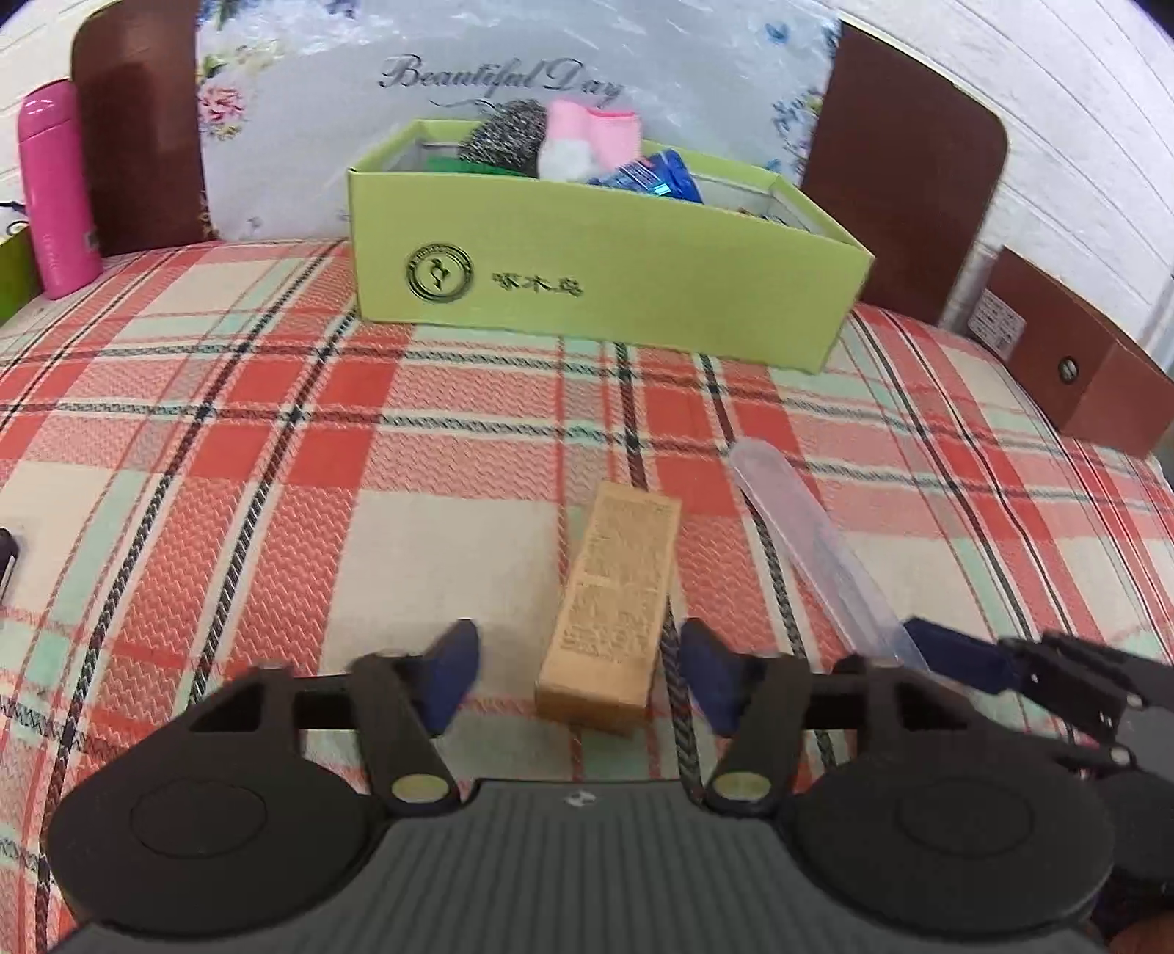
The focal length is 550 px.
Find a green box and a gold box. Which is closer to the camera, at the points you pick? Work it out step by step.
Green box: pixel (610, 287), depth ≈ 26.8 cm
Gold box: pixel (613, 610), depth ≈ 15.4 cm
Comparison: 15.4 < 26.8
Answer: gold box
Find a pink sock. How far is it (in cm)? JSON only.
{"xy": [595, 140], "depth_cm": 31.7}
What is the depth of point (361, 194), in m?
0.218
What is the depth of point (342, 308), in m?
0.282
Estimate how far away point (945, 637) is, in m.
0.167
